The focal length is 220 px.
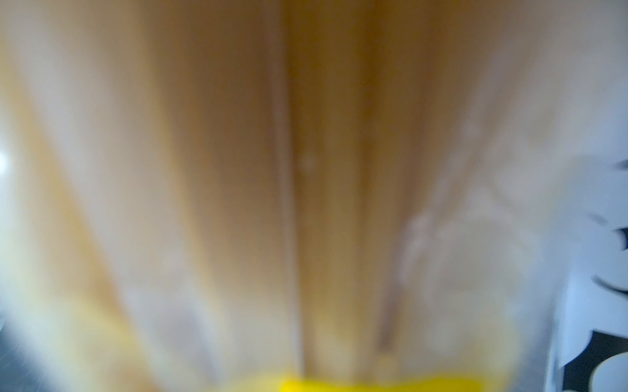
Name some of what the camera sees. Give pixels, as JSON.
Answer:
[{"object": "yellow-ended spaghetti bag", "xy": [306, 170]}]

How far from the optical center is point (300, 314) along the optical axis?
12.6 centimetres
